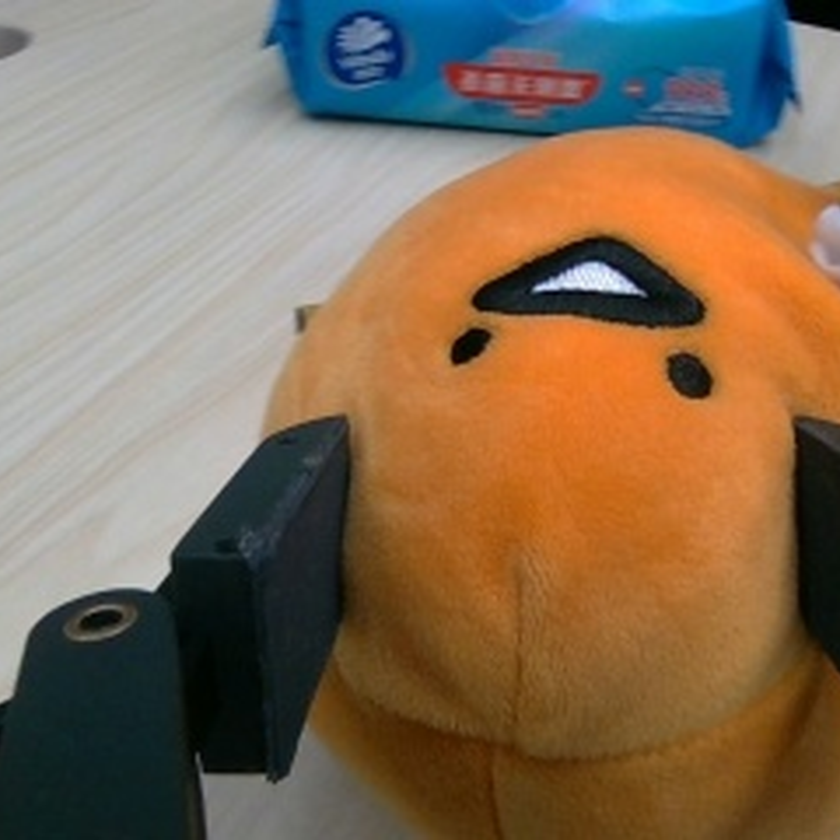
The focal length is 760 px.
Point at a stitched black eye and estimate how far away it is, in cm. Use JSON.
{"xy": [687, 376], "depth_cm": 8.9}
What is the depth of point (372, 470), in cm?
8.8
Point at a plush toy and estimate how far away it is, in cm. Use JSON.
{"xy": [579, 341], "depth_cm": 9.1}
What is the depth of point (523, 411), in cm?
8.1
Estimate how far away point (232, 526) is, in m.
0.069
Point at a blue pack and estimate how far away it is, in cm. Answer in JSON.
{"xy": [509, 64], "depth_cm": 29.4}
